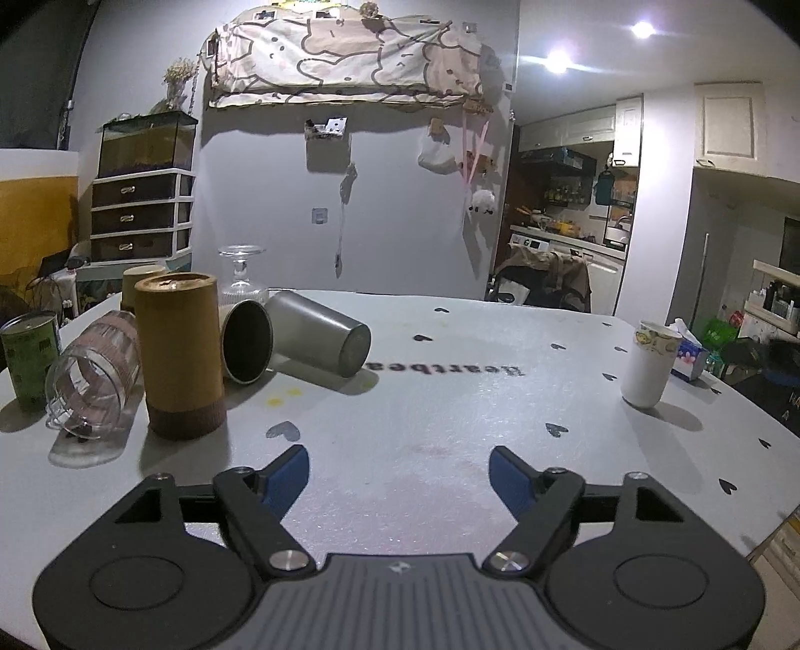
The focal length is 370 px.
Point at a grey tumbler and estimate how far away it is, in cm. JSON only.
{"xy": [315, 335], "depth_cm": 37.9}
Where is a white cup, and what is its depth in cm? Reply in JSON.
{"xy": [656, 344], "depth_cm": 36.5}
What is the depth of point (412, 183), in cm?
122.6
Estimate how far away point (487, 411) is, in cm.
36.7
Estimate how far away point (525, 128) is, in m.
2.96
